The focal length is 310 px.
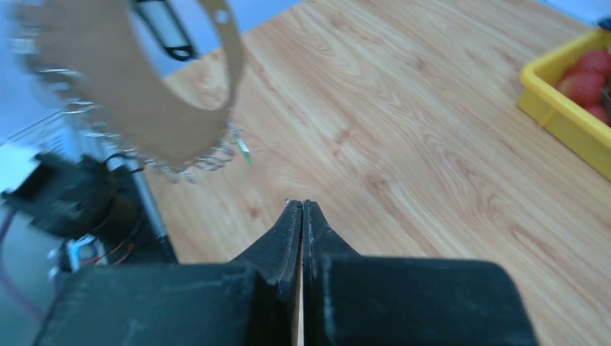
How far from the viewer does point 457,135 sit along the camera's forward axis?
0.42 metres

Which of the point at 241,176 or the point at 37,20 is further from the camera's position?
the point at 241,176

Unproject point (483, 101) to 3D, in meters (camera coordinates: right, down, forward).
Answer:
(0.262, -0.100, 0.444)

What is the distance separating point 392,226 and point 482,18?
41.0cm

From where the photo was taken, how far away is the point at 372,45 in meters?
0.53

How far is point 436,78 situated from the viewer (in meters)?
0.48

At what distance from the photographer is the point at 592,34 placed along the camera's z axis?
1.292ft

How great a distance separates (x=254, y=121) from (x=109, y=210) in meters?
0.24

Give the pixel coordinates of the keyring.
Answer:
(166, 122)

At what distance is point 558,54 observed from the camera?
38.8 centimetres

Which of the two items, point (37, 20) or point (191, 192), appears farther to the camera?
point (191, 192)

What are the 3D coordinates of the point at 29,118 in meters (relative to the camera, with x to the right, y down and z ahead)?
(-0.508, -0.098, 0.568)

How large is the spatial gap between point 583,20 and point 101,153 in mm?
809

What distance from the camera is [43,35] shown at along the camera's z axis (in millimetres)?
128

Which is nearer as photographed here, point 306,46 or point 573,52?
point 573,52

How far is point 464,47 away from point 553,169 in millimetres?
237

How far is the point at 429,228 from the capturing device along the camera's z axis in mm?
372

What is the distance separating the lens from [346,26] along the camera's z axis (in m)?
0.57
